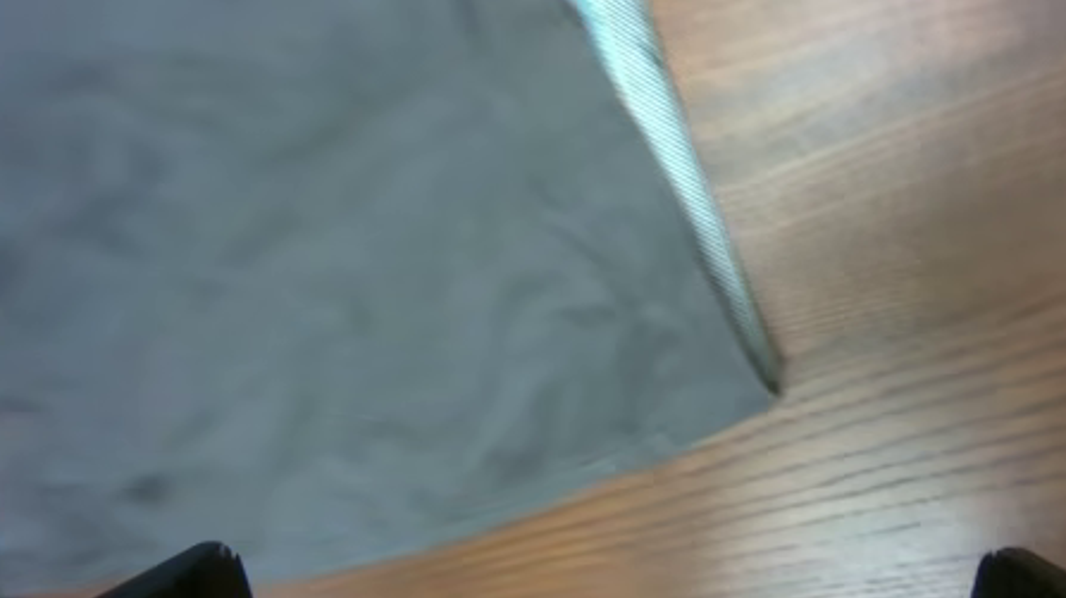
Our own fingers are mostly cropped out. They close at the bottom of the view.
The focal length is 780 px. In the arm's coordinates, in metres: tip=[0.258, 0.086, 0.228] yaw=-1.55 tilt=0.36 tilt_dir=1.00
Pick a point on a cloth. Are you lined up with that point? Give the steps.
Cloth: pixel (299, 272)
Where the gripper would land: (786, 263)
Error right in the image: about -0.242 m
Error up in the image: about -0.020 m
Image right, in the arm's axes = (cos(yaw), sin(yaw)) = (cos(-1.55), sin(-1.55)) = (0.021, -1.000)
Image up, in the arm's axes = (-sin(yaw), cos(yaw)) = (1.000, 0.021)
Move = error right * image right + error up * image up = -0.242 * (0.021, -1.000) + (-0.020) * (1.000, 0.021) = (-0.025, 0.242) m
Target = tip + move = (0.258, 0.086) + (-0.025, 0.242) = (0.233, 0.328) m
Distance to move = sqrt((-0.025)^2 + 0.242^2) = 0.243 m
Lined up (within 0.02 m)? 0.243 >= 0.02, so no
